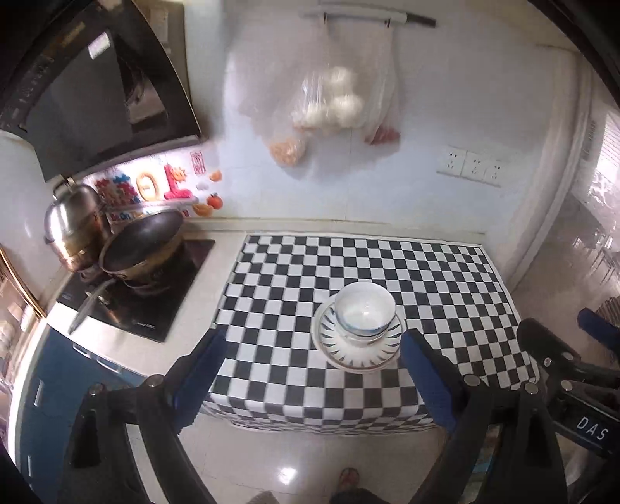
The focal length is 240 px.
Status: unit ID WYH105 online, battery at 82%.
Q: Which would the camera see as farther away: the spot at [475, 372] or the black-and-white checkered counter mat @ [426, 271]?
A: The black-and-white checkered counter mat @ [426, 271] is farther.
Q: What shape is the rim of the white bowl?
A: Round
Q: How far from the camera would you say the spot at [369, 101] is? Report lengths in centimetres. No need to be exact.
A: I'd say 39 centimetres.
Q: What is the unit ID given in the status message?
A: WYH105
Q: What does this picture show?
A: A kitchen seen from above, with robot gripper arms in front of a covered table holding dishes, a stove with cookware on the left, and plastic bags hanging on the wall.
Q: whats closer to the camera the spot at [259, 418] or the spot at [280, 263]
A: That would be the spot at [259, 418].
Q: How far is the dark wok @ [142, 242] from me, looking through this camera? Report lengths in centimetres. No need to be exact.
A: Roughly 59 centimetres.
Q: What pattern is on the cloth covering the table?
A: Black-and-white checks
